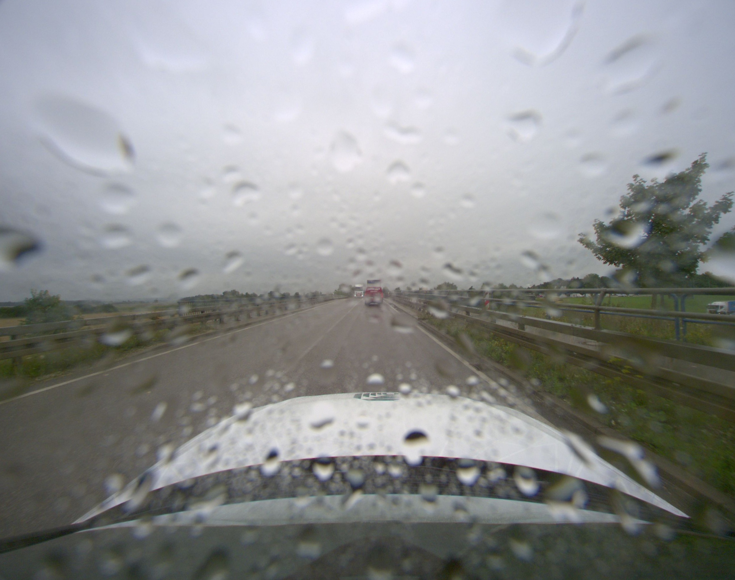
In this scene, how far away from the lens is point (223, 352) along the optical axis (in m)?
6.89

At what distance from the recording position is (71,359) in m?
5.76

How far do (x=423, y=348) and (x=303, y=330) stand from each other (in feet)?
17.9

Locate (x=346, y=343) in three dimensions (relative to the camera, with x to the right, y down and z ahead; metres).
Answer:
(-0.75, 1.56, 7.88)

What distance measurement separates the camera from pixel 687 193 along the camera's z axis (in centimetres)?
1055

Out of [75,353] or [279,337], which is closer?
[75,353]

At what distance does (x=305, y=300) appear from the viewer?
3137cm

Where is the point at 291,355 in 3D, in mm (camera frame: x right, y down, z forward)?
(-1896, 1553, 6453)

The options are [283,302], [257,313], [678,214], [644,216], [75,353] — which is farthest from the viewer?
[283,302]

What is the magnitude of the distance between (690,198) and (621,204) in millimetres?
2038

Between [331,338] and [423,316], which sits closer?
[331,338]

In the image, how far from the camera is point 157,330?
8.19 metres

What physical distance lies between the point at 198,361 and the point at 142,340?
122 inches

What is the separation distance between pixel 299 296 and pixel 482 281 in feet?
64.6

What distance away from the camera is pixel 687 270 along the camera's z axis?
1020 cm

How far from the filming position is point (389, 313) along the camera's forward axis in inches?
704

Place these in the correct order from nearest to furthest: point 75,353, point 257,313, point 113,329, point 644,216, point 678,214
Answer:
point 75,353, point 113,329, point 678,214, point 644,216, point 257,313

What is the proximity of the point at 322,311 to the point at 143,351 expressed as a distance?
44.3ft

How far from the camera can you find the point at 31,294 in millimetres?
11458

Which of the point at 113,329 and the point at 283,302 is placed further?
the point at 283,302

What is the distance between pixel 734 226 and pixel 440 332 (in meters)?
10.7

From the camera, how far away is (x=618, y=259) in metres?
11.6

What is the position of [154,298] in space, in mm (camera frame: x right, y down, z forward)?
(-6502, 297, 8217)
